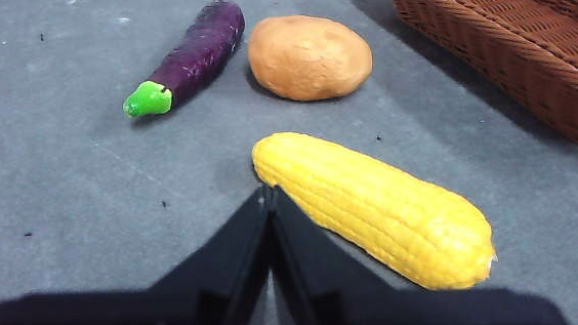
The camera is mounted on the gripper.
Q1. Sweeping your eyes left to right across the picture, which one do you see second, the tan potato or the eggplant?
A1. The tan potato

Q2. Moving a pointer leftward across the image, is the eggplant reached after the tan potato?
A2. Yes

